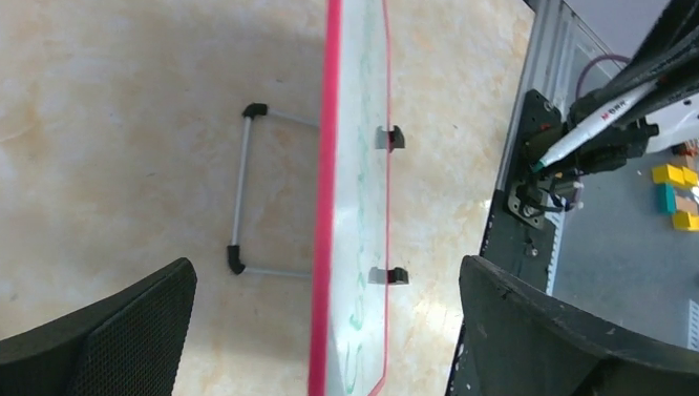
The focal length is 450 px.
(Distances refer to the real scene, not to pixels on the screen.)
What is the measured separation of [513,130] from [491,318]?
557 mm

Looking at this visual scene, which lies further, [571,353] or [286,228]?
[286,228]

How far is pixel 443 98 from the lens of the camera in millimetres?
571

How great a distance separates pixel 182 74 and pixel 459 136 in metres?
0.34

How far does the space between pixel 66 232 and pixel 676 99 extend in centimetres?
39.7

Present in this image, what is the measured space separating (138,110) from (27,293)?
0.530 ft

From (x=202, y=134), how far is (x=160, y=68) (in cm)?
6.6

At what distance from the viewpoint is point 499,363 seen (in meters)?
0.11

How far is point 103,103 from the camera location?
13.95 inches

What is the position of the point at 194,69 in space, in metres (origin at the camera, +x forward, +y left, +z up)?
(0.402, 0.139, 0.115)

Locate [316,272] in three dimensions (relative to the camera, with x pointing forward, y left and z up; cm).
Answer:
(16.5, 1.2, -2.7)

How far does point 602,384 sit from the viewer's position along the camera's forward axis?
72mm

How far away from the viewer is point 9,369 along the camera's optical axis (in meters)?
0.06

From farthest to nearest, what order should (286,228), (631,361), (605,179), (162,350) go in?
(605,179) > (286,228) > (162,350) > (631,361)

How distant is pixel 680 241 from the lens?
813mm

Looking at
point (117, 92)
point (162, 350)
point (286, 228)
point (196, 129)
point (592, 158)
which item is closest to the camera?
point (162, 350)

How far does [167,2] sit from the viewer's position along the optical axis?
0.40m

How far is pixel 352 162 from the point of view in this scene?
211 millimetres

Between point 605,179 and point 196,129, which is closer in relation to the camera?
point 196,129

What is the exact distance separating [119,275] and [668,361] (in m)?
0.35

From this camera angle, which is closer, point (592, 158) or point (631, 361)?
point (631, 361)

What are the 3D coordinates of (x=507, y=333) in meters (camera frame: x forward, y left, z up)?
(0.109, -0.038, -0.032)

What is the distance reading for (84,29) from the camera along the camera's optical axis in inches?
14.10
